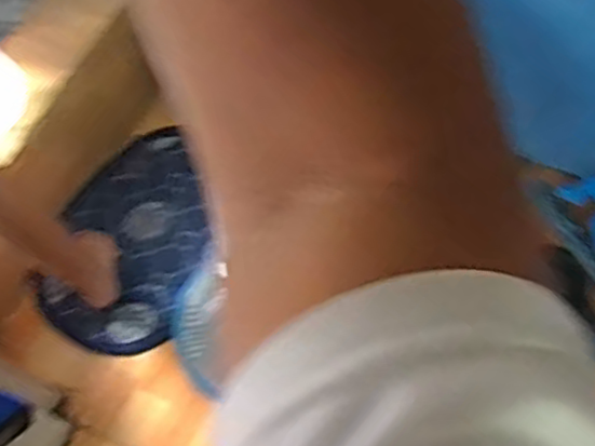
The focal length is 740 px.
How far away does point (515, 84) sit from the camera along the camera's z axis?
1265 millimetres

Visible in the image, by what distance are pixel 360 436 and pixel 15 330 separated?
1.42 m

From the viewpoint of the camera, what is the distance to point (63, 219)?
4.906 ft

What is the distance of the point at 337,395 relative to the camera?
15.7 centimetres

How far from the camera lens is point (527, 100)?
4.193 ft

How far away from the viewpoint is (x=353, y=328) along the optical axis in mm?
163

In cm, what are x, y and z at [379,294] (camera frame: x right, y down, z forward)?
(1.9, 1.6, 16.6)

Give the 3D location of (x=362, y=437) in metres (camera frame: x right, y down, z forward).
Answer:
(0.014, 0.045, 0.151)

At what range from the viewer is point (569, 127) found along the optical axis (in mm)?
1278

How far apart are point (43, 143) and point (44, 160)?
0.105 ft

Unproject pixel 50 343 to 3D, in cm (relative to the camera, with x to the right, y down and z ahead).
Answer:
(-46.7, 23.5, 149.8)

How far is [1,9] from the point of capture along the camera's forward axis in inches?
66.58

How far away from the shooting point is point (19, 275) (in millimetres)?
1451

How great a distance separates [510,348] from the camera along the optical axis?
157mm
